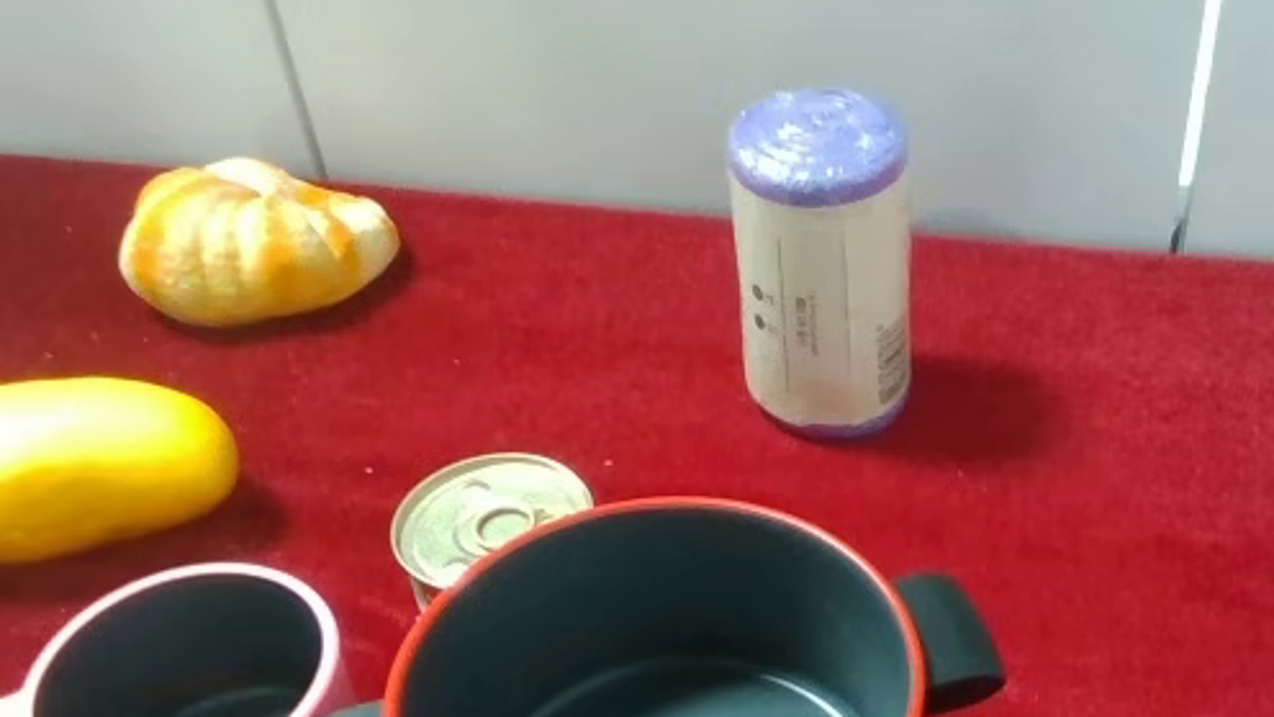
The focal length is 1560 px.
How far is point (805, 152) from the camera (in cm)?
52.0
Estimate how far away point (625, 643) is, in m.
0.498
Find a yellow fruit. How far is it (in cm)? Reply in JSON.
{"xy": [106, 458], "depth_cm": 53.0}
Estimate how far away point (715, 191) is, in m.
0.710
